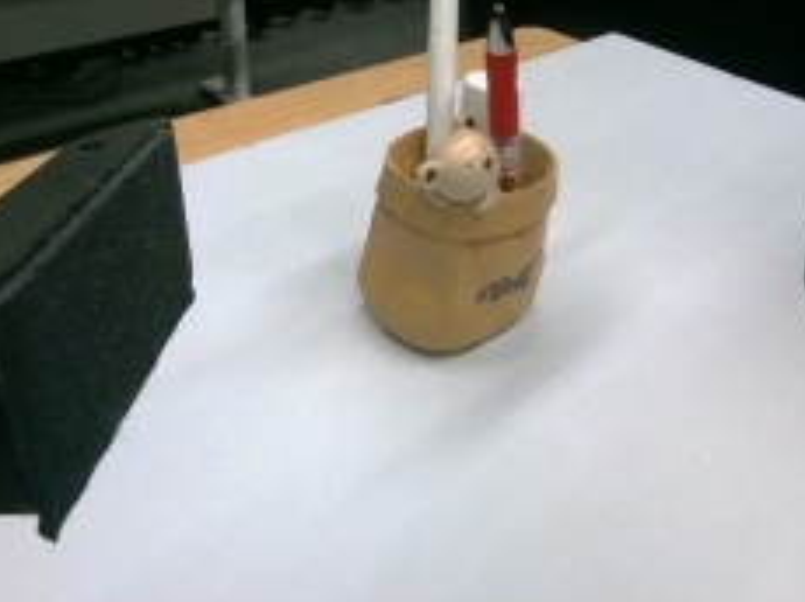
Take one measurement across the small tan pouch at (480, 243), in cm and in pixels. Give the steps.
True size: about 7.4 cm
Endpoints: (373, 225), (542, 254)
Size in pixels = sqrt((542 - 373)^2 + (254 - 225)^2) = 171 px
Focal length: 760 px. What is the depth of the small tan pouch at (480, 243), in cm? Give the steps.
Depth = focal length * true size / size in pixels = 760 * 7.4 / 171 = 32.9 cm
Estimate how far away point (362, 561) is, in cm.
24.4
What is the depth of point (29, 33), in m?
1.66
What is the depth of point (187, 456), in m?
0.27
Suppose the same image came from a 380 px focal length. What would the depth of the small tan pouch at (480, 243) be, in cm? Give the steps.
Depth = focal length * true size / size in pixels = 380 * 7.4 / 171 = 16.4 cm
